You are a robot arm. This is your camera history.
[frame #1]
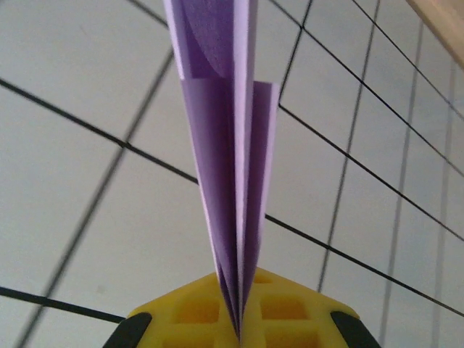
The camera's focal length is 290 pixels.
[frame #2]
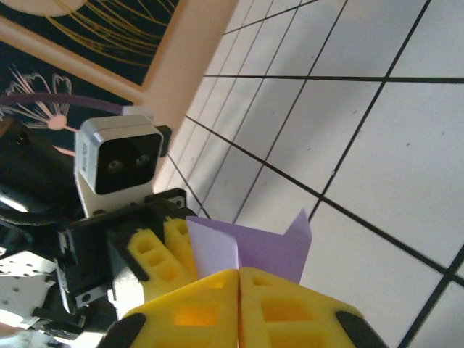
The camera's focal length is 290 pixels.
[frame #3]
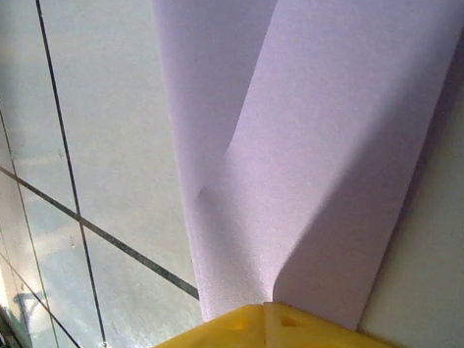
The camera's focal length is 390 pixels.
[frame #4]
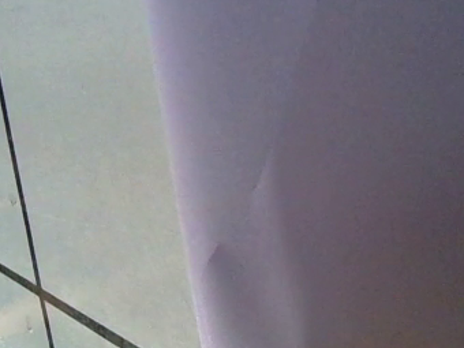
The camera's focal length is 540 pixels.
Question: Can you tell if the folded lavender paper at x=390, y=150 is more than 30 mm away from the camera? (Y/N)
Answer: Y

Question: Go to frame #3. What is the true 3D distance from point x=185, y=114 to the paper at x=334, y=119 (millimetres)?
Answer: About 45 mm

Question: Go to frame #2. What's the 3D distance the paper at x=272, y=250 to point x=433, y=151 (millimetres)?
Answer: About 120 mm

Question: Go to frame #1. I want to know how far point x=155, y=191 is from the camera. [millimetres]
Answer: About 194 mm

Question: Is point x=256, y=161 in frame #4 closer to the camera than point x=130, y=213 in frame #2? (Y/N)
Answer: Y

